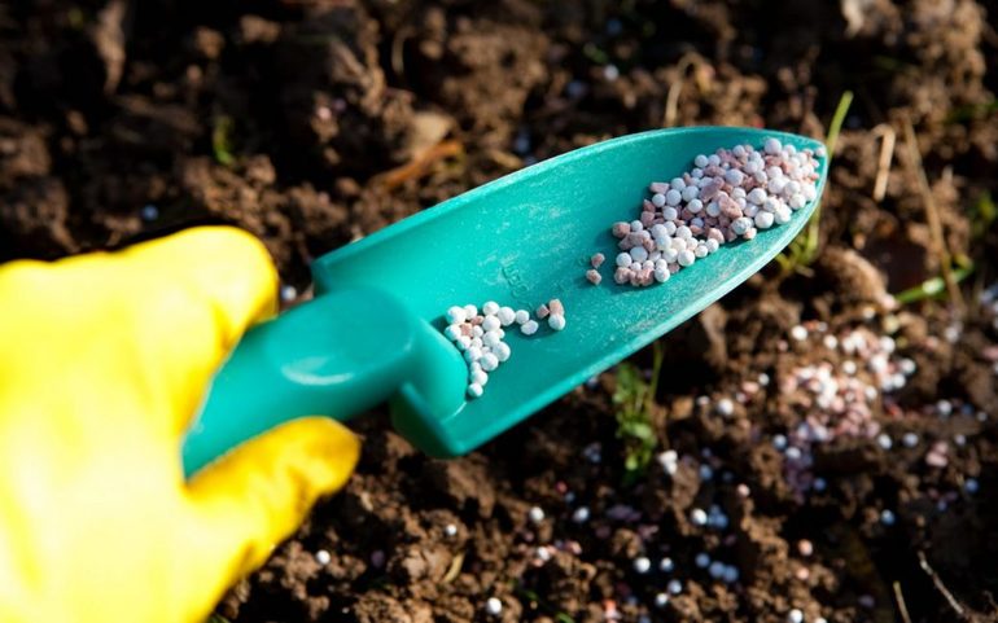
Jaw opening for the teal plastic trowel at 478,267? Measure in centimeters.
Roughly 7.2cm.
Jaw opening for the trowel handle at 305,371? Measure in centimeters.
Roughly 3.4cm.
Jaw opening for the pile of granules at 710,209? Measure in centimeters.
Roughly 2.9cm.
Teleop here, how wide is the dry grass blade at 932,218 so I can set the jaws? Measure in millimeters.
Roughly 4mm.
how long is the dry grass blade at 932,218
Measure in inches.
Roughly 3.1in.
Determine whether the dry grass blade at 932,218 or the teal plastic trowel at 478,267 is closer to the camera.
The teal plastic trowel.
